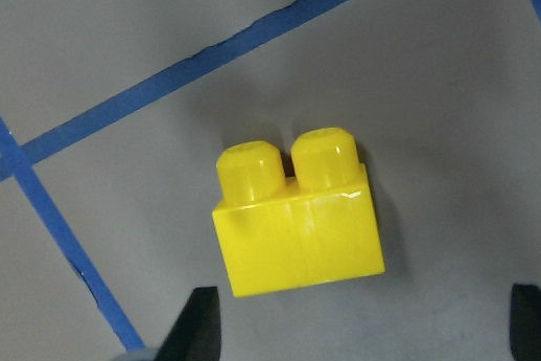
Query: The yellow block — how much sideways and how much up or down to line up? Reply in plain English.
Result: 1 inch to the left and 0 inches up in the gripper frame.
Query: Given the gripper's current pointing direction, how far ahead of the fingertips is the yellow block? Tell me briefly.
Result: Approximately 1 inch.
